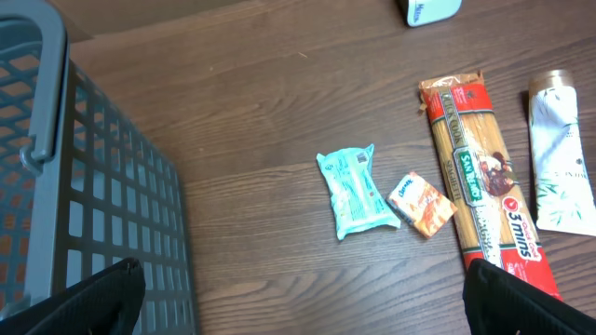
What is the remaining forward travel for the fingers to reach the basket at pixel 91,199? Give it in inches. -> 5.2 inches.
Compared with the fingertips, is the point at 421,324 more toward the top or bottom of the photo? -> Bottom.
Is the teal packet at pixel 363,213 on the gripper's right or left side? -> Right.
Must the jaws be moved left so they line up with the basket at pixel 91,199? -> Yes.
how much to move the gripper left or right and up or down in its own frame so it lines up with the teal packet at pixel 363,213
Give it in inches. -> 3.3 inches to the right, then 6.0 inches down.
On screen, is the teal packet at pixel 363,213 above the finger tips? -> Yes.
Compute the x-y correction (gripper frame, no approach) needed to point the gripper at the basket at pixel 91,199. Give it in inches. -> 6.5 inches to the left, then 2.2 inches down.
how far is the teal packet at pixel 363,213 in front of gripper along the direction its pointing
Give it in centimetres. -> 25.5 centimetres.
